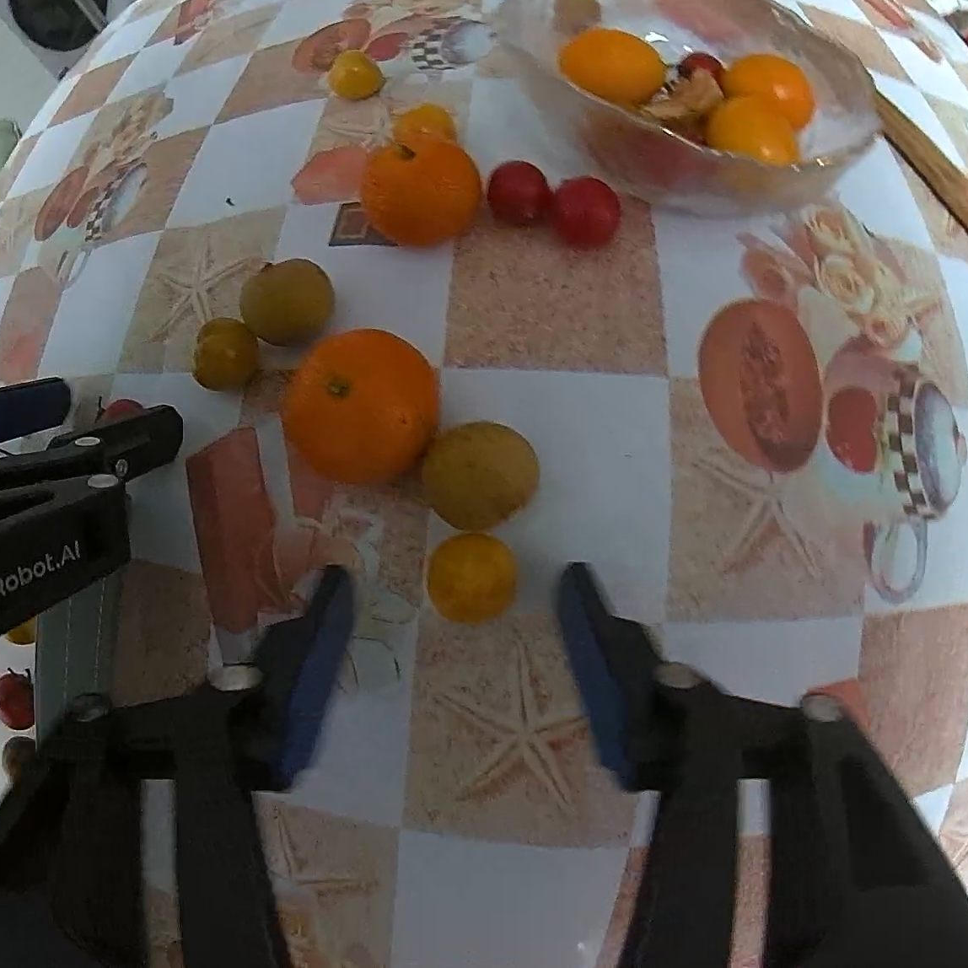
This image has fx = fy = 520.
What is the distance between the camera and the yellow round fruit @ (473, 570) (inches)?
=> 4.5 inches, roughly.
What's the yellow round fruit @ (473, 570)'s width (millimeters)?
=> Approximately 21 millimeters.
